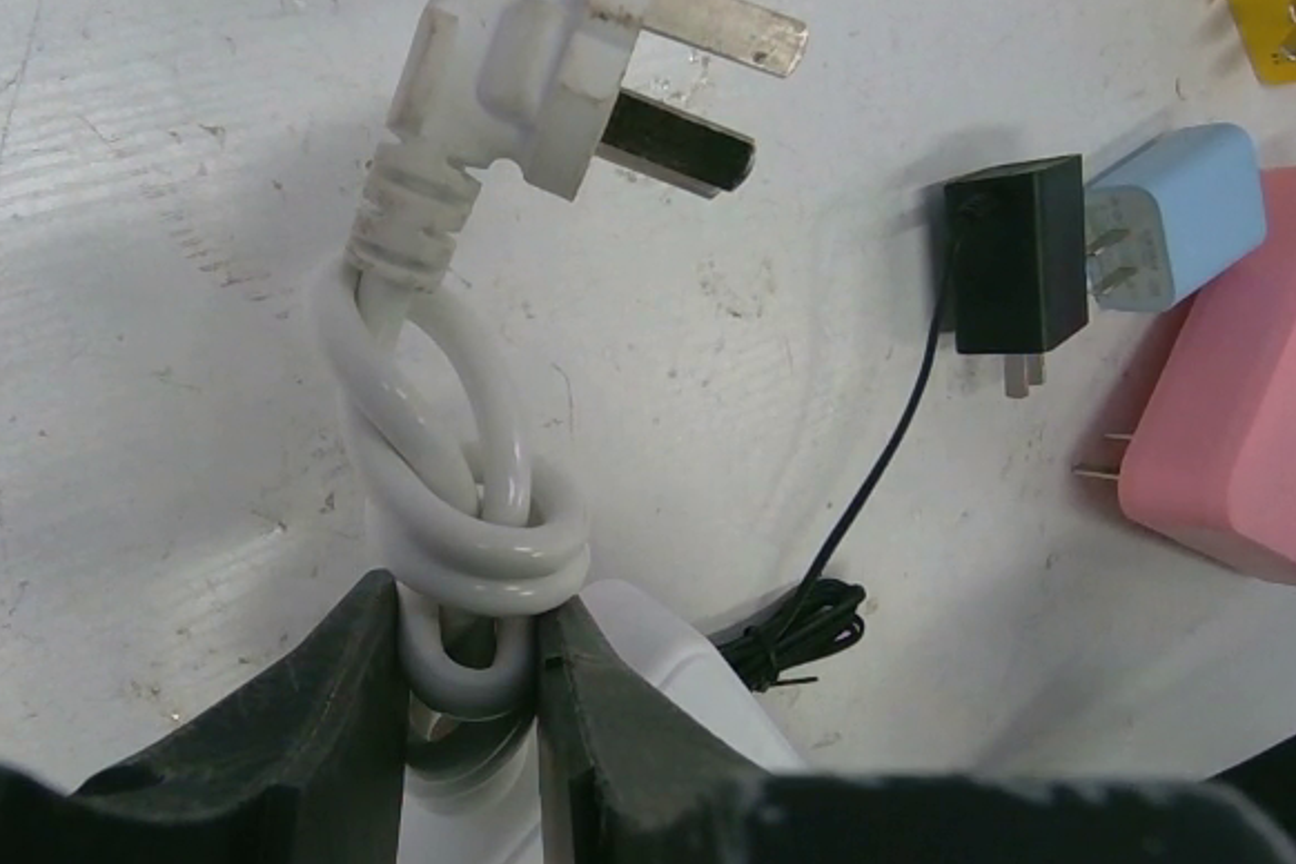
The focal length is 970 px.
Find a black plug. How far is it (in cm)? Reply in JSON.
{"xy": [1014, 205], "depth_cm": 25.4}
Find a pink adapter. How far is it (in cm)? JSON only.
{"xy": [1243, 477], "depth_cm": 27.7}
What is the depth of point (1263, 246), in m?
0.30
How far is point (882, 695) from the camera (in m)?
0.31
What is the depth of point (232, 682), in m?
0.23
